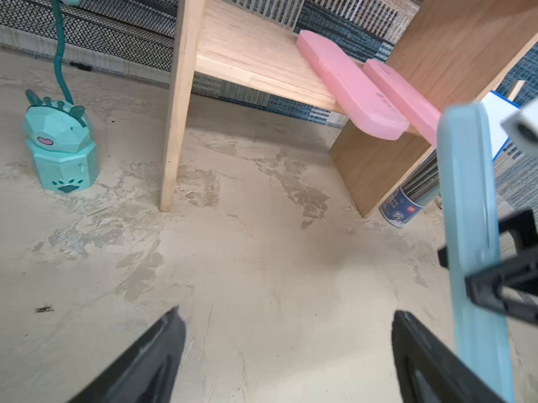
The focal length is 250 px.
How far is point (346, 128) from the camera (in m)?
0.60
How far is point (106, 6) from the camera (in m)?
0.44
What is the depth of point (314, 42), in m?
0.35
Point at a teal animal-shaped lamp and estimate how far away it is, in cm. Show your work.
Pixel: (57, 127)
Opposite edges: (52, 101), (70, 191)
Size in the image = √((70 - 52)² + (191 - 101)²) = 92 px
Real size ≈ 10.0 cm
Depth = focal length × real size / size in the image = 250 × 10.0 / 92 = 27.2 cm
